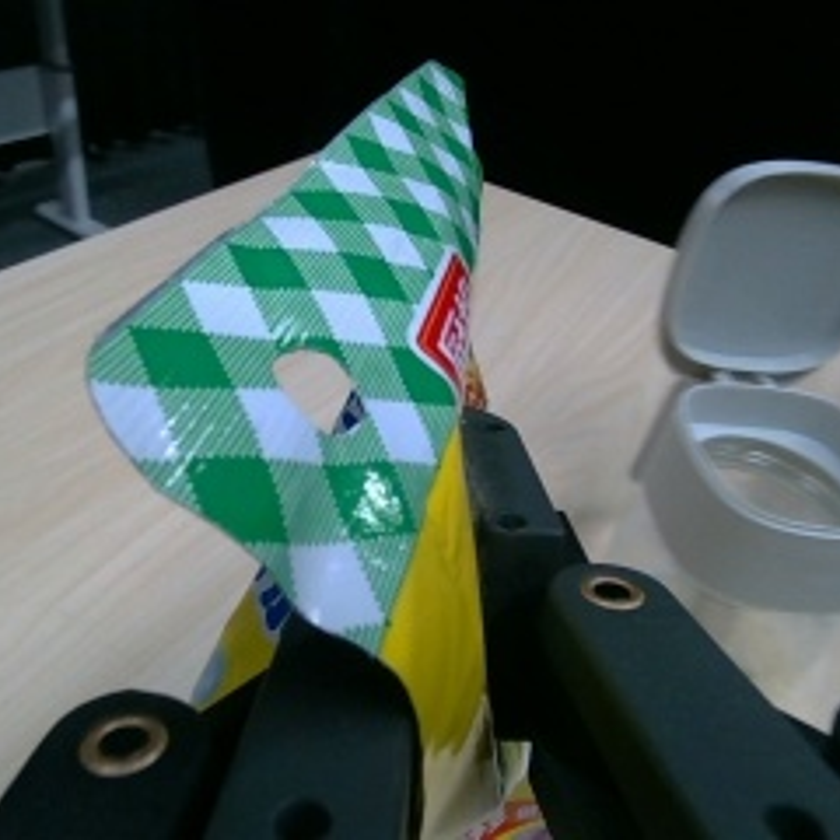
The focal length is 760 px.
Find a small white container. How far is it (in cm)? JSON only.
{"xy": [789, 253], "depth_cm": 26.2}
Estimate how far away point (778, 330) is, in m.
0.280
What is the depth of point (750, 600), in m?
0.242
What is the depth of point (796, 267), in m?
0.264
